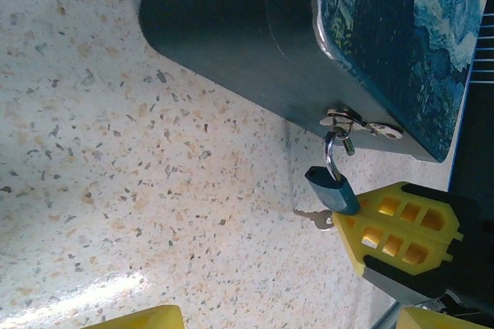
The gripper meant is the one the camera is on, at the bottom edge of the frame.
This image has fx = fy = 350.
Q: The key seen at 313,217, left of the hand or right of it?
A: Should be right.
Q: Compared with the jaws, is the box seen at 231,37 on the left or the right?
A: Left for the box seen at 231,37.
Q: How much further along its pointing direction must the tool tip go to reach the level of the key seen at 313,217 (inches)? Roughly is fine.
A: 5 in along the approach axis.
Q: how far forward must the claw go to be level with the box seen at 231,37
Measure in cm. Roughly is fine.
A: Something like 4 cm.
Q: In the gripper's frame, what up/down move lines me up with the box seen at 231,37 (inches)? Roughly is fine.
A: You'd move 3 in up.
